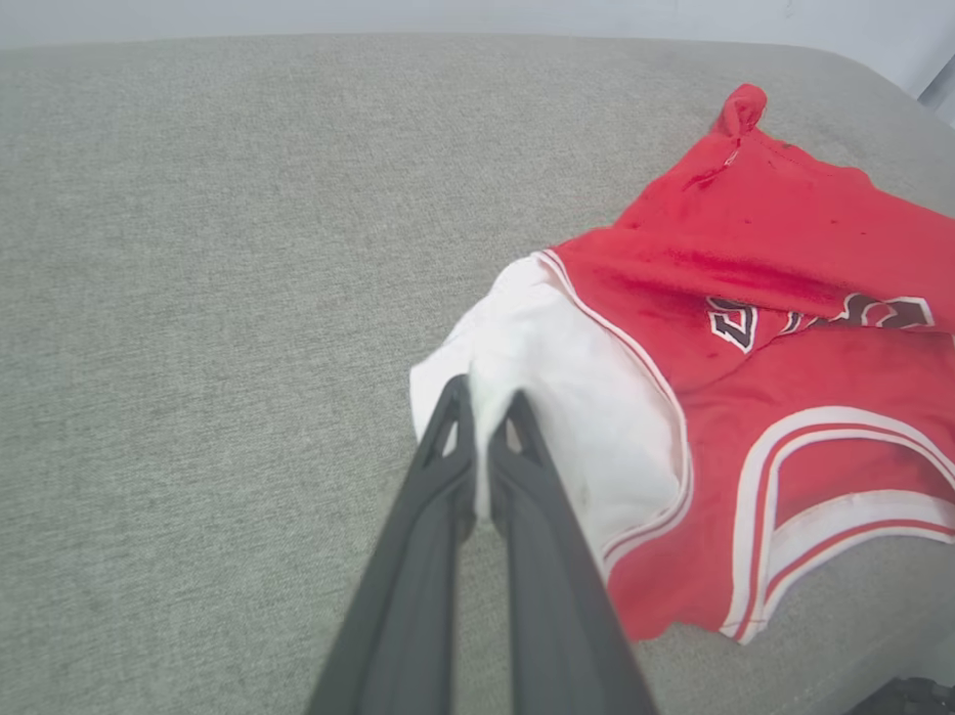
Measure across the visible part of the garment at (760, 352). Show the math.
Real span ≈ 22.0 cm
Opposite edges: (632, 205), (920, 536)
Apparent span = √((920 - 632)² + (536 - 205)²) = 439 px
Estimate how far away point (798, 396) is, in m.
0.243
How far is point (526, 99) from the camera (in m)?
0.352
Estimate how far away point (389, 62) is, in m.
0.357
